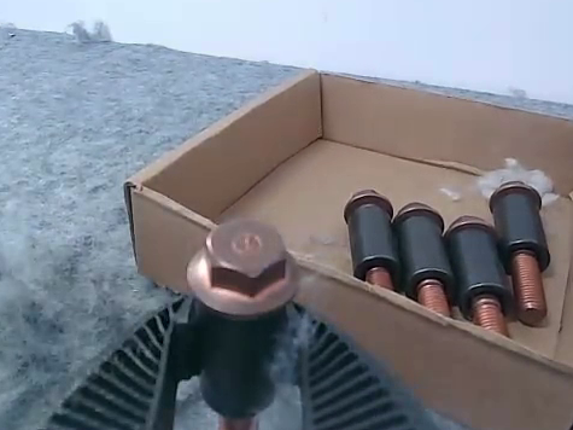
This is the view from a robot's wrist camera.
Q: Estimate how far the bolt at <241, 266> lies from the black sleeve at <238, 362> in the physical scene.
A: 22 mm
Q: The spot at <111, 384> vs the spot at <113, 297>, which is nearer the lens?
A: the spot at <111, 384>
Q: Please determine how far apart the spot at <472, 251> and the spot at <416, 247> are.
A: 21 mm
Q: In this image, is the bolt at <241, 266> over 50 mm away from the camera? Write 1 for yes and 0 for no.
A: 1
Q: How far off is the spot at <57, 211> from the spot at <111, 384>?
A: 176 mm
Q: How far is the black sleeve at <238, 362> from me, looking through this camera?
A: 112 mm
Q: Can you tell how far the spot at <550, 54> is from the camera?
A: 349 mm
